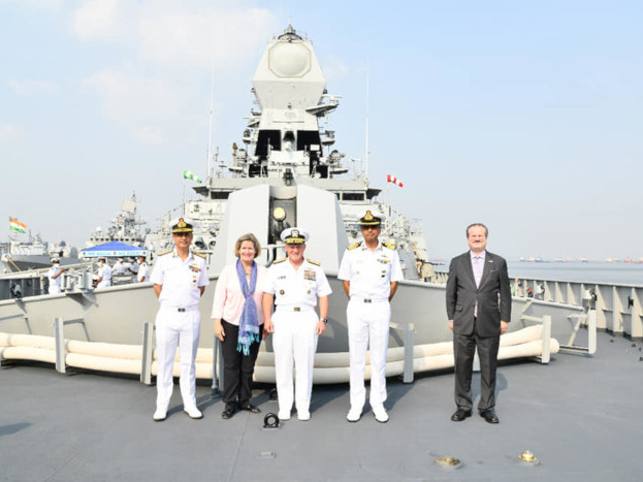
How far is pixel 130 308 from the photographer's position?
518cm

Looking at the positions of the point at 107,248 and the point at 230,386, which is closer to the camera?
the point at 230,386

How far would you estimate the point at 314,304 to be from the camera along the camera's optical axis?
374cm

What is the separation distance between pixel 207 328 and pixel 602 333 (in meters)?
7.47

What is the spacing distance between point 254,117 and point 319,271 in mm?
17537

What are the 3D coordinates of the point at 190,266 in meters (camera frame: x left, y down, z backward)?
(1.05, 0.21, -3.80)

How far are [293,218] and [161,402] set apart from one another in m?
2.54

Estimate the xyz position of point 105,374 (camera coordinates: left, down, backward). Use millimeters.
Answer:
(2350, 1450, -5182)

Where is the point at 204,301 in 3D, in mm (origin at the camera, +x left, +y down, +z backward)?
(1146, 597, -4665)

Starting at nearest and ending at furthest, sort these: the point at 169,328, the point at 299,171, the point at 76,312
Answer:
1. the point at 169,328
2. the point at 76,312
3. the point at 299,171

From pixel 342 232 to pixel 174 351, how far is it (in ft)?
7.73

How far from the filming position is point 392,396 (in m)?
4.36

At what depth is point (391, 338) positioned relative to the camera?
522 cm

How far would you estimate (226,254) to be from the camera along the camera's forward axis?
4.91m

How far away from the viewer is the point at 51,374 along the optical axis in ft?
17.2

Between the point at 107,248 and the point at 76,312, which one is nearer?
the point at 76,312

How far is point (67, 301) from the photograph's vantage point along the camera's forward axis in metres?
5.43

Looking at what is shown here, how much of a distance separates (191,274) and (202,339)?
1.45m

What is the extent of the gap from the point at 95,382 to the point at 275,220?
2.51 m

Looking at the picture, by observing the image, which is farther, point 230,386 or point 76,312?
point 76,312

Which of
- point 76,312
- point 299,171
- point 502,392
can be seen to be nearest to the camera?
point 502,392

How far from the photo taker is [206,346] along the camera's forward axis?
16.5ft

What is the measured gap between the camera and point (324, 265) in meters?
4.88
